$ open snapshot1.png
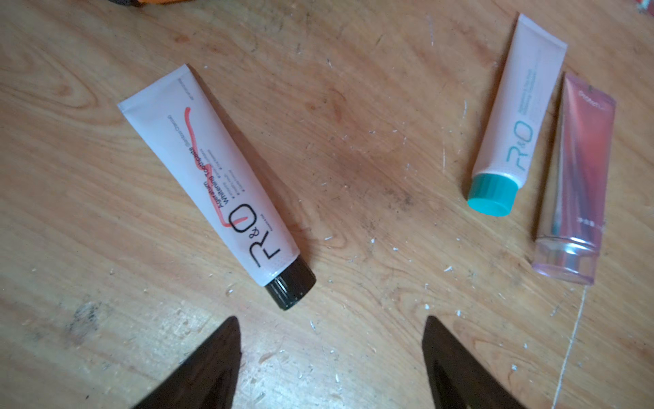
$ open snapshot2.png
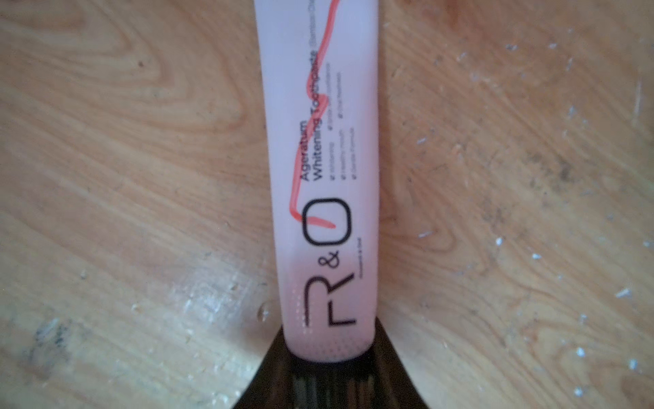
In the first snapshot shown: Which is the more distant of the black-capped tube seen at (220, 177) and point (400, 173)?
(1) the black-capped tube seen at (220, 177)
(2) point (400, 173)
(2)
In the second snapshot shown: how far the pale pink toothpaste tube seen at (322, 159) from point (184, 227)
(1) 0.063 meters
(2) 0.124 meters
(1)
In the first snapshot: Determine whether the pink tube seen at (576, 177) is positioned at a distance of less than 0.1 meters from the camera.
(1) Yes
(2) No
(2)
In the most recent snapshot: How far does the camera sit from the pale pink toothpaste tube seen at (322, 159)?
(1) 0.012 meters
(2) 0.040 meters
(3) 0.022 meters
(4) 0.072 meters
(4)
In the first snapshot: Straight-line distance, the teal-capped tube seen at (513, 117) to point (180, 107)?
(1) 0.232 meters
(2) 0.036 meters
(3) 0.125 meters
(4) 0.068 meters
(1)
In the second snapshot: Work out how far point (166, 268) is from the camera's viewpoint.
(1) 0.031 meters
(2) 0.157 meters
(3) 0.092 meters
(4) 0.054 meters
(3)
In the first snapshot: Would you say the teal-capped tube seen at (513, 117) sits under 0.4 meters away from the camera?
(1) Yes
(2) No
(1)
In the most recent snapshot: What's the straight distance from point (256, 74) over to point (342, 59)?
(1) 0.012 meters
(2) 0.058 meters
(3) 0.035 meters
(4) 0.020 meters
(3)
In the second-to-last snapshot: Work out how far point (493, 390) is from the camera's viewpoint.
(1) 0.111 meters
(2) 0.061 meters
(2)
